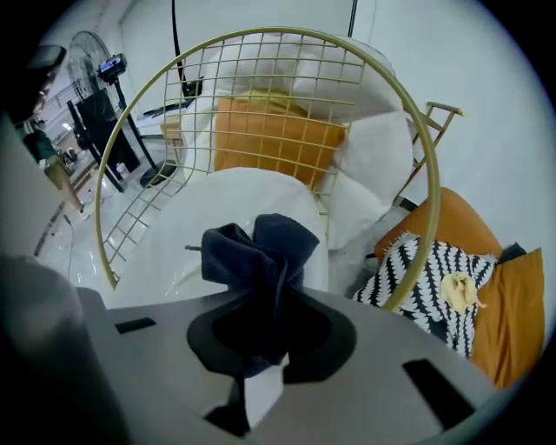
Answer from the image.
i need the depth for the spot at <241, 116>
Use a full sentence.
The spot at <241, 116> has a depth from the camera of 310 millimetres.
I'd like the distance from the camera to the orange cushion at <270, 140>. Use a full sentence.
In camera coordinates, the orange cushion at <270, 140> has a depth of 333 millimetres.
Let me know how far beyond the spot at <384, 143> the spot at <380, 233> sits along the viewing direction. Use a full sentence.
The range offset of the spot at <380, 233> beyond the spot at <384, 143> is 517 millimetres.
